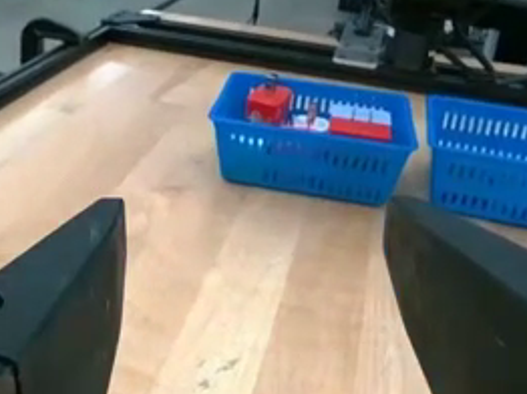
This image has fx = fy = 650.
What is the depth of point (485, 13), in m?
0.971
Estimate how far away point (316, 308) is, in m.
0.377
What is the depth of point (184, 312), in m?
0.365
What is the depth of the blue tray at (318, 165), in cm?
46.1
